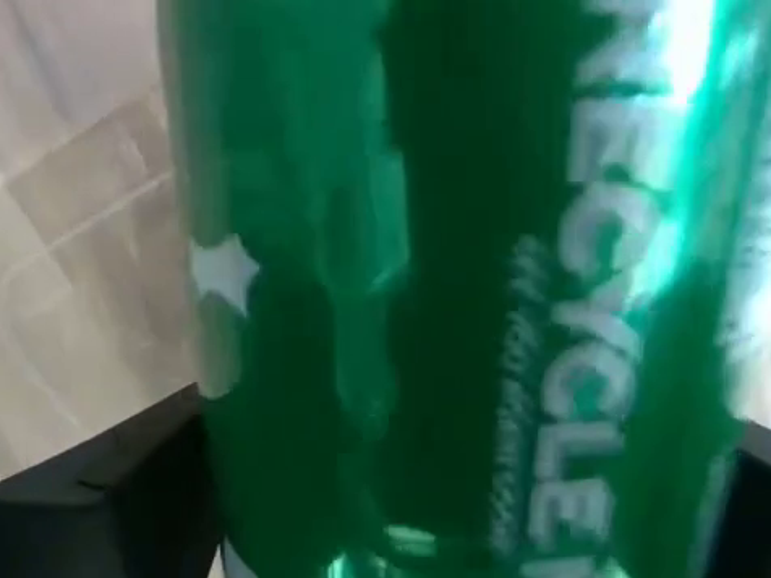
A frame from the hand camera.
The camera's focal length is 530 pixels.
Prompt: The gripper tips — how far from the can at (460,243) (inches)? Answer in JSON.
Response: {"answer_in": 2.3}

